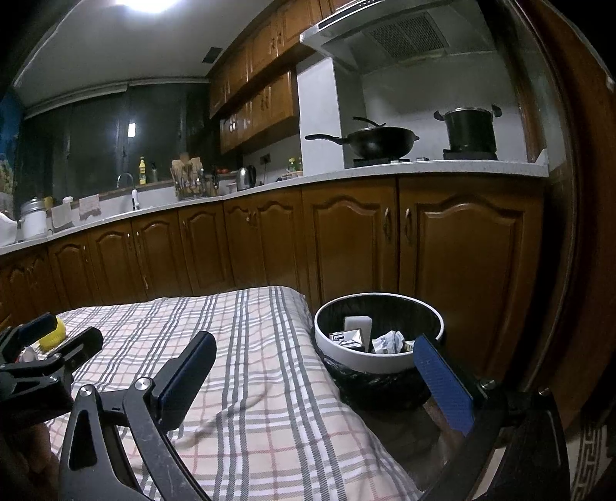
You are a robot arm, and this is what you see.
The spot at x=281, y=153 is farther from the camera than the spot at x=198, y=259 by 260 mm.
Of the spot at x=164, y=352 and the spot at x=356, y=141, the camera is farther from the spot at x=356, y=141.
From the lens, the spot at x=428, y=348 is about 96 mm away.
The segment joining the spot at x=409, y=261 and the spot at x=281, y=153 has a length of 1442 mm.
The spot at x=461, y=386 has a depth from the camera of 66 mm.
